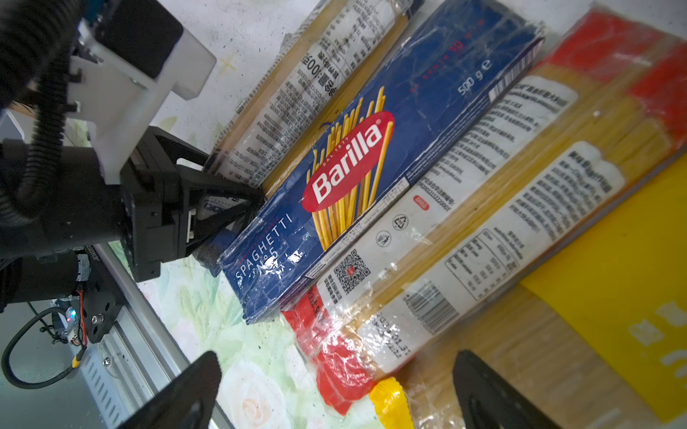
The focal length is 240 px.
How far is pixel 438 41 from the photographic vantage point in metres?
0.155

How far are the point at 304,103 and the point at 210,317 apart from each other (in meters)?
0.217

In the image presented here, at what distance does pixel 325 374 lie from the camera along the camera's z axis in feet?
0.547

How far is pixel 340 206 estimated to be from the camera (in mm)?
167

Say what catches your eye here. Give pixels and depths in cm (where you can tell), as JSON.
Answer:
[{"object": "clear spaghetti bag", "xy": [315, 84]}, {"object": "dark blue Barilla box", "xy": [371, 159], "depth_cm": 16.0}, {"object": "red-ended bag", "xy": [464, 208], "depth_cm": 14.6}, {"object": "yellow bag", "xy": [612, 277], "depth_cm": 12.0}]

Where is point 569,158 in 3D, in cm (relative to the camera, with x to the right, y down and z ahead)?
(12.4, -3.4, 12.9)

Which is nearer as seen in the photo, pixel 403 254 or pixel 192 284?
pixel 403 254

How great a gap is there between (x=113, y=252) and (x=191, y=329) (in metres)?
0.185

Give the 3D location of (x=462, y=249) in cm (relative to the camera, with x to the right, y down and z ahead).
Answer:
(7.3, 1.3, 14.1)

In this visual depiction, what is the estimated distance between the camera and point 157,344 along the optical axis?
0.277m

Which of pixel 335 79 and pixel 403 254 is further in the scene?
pixel 335 79

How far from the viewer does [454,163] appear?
15.5 centimetres

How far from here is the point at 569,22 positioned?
16.3 cm

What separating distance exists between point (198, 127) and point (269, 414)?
11.78 inches

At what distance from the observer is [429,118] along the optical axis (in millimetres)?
152

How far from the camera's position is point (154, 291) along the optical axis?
0.946ft

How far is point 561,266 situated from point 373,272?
0.104 metres

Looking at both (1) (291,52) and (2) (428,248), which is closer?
(2) (428,248)
